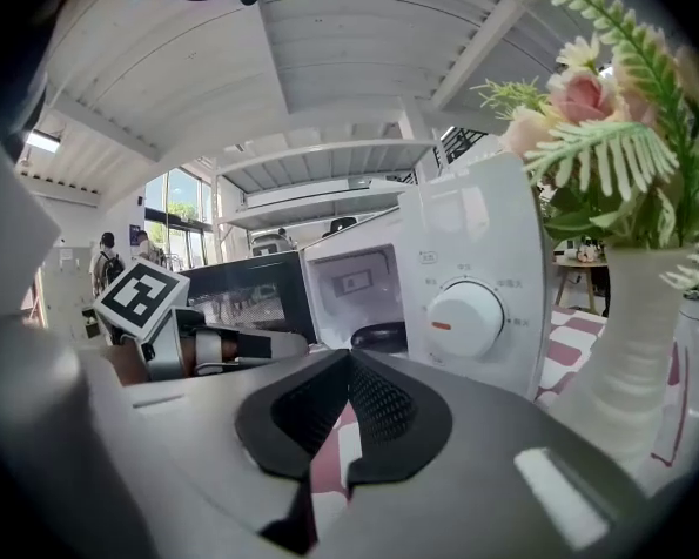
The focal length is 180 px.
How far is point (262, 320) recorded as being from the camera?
1.297 ft

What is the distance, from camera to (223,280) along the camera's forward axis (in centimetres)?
34.9

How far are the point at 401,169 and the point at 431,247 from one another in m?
2.040

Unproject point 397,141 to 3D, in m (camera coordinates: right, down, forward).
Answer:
(0.394, -1.113, 1.170)

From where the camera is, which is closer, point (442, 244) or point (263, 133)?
point (442, 244)

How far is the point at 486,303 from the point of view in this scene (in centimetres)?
7.2

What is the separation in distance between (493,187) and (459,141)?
5011mm

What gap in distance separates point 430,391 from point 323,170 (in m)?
1.834

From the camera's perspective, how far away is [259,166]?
1189 mm

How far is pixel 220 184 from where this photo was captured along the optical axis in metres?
1.172

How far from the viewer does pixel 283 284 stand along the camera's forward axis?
0.403 metres

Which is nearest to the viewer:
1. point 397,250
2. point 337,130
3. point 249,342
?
point 249,342

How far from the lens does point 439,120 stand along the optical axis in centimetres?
163.2

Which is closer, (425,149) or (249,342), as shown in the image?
(249,342)

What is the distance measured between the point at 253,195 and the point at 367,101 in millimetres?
1755

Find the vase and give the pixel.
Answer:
(625,349)

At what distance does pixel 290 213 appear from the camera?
1363mm

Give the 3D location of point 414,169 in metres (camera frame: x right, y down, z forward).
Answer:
(0.723, -1.210, 1.690)
